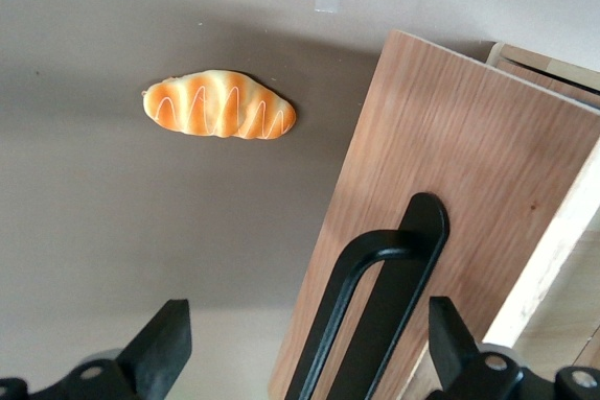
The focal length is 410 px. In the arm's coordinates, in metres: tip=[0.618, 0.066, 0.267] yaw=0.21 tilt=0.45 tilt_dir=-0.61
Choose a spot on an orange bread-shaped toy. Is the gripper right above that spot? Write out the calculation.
Orange bread-shaped toy: at (210, 102)
Spot straight below the gripper: (240, 98)
Error right in the image ≈ -0.025 m
Error up in the image ≈ -0.001 m
Image right, in the arm's axes = (cos(yaw), sin(yaw)) = (cos(0.21), sin(0.21)) = (0.978, 0.208)
Image up, in the arm's axes = (-sin(yaw), cos(yaw)) = (-0.208, 0.978)
Move = error right × image right + error up × image up = -0.025 × (0.978, 0.208) + (-0.001) × (-0.208, 0.978) = (-0.024, -0.006) m
Goal = tip + move = (0.618, 0.066) + (-0.024, -0.006) = (0.594, 0.060) m
Distance to move = √((-0.024)² + (-0.006)²) = 0.025 m
Lined up (within 0.02 m)? 0.025 ≥ 0.02, so no
